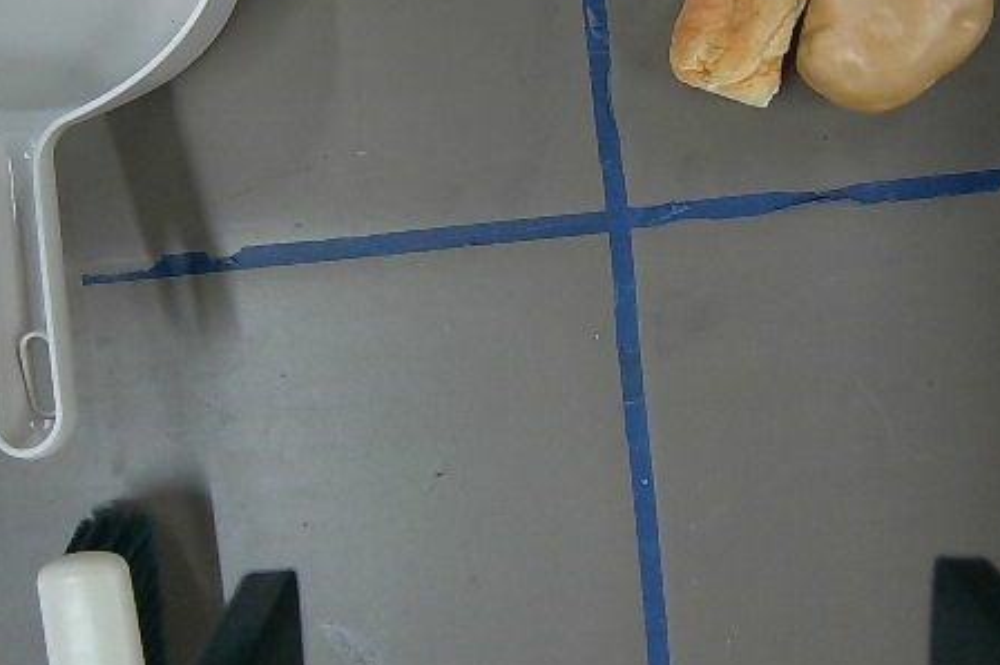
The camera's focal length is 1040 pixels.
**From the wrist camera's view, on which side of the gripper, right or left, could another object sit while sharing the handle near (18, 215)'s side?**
Left.

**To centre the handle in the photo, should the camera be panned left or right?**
Left.

